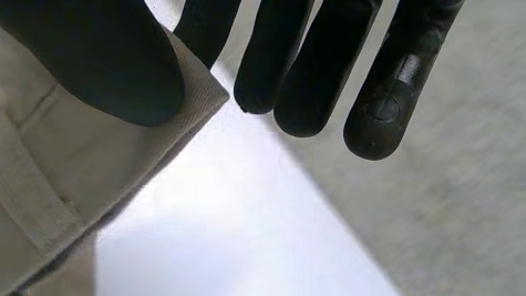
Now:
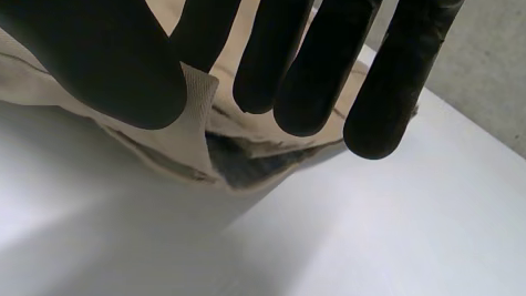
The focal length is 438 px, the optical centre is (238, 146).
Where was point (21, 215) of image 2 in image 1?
out of view
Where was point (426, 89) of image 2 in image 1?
[310, 179]
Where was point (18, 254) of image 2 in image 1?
out of view
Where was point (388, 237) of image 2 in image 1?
out of view
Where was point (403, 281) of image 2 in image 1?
out of view
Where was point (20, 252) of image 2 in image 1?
out of view
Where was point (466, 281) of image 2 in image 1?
out of view
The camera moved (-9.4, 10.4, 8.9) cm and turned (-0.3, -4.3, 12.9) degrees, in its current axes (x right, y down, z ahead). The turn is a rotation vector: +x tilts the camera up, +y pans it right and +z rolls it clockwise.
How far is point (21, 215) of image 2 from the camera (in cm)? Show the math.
Same point in image 1: out of view, so can't triangulate
Depth ≈ 16.4 cm
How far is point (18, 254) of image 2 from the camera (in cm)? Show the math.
Same point in image 1: out of view, so can't triangulate
Depth ≈ 15.3 cm
